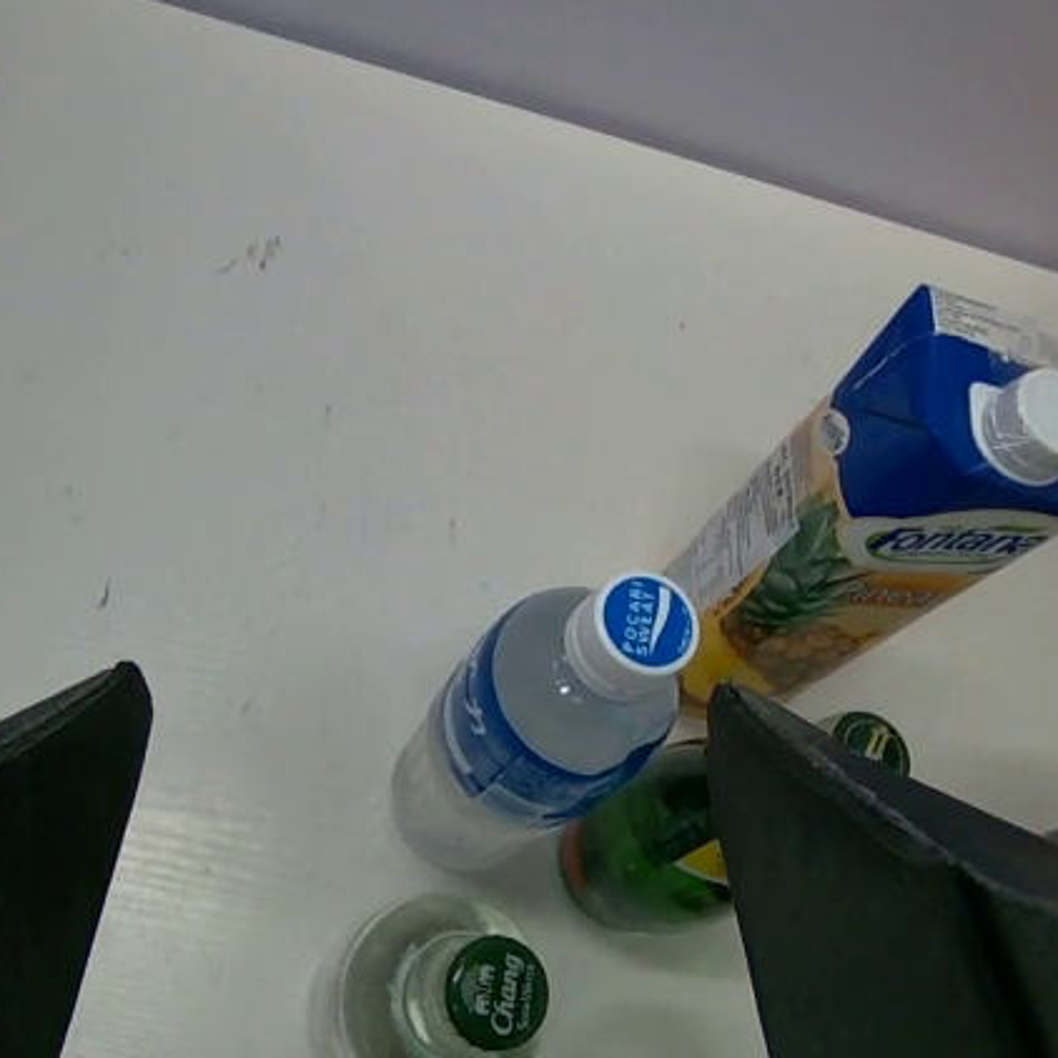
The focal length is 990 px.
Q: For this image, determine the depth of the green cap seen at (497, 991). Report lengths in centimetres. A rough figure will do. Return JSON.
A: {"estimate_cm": 24}
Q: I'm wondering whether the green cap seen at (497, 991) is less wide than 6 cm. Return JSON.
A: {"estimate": true}
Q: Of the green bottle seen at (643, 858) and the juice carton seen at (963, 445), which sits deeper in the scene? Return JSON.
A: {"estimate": "green bottle"}
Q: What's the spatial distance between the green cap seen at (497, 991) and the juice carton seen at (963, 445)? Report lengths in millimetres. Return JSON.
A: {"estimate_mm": 200}
